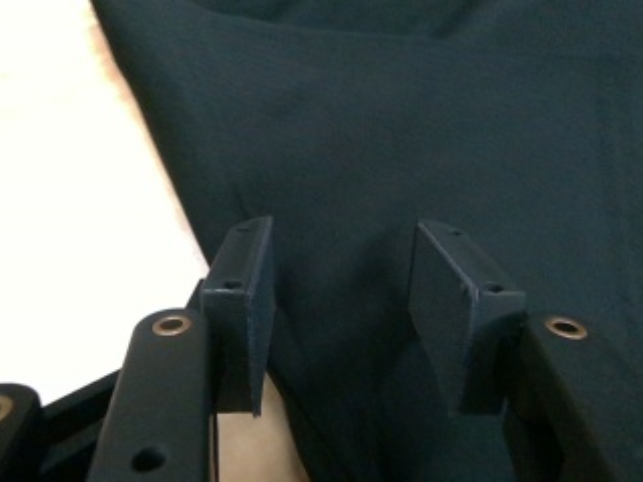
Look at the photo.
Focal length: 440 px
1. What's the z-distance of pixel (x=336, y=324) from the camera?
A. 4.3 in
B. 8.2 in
A. 4.3 in
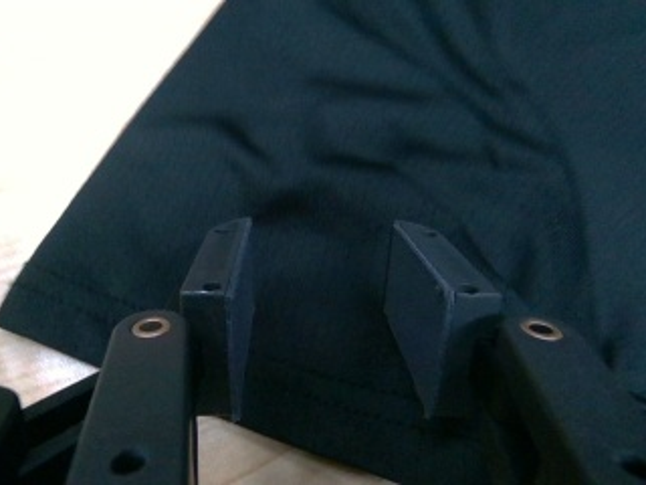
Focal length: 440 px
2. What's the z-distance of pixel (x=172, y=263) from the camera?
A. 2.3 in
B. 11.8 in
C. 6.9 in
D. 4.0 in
D. 4.0 in
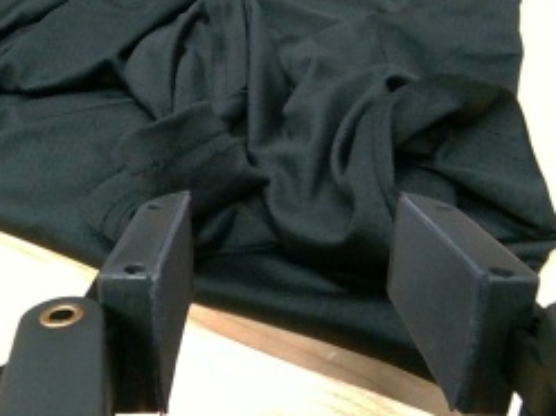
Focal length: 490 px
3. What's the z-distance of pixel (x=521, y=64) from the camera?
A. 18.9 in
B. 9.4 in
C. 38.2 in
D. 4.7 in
B. 9.4 in
